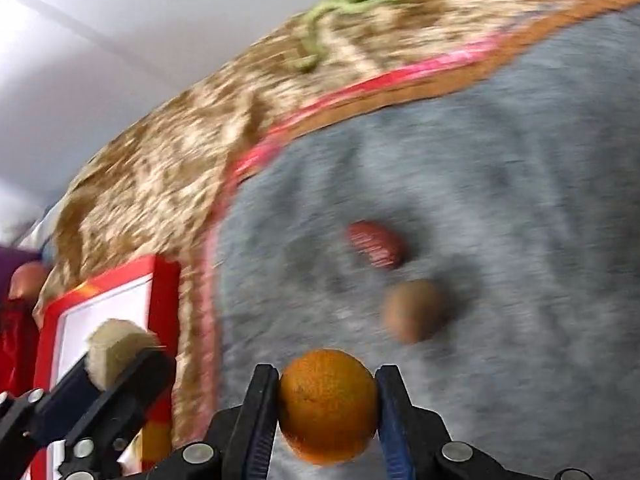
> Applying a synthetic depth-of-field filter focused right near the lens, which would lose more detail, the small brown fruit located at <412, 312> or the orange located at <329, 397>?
The small brown fruit
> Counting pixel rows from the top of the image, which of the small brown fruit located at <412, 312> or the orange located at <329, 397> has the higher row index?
The orange
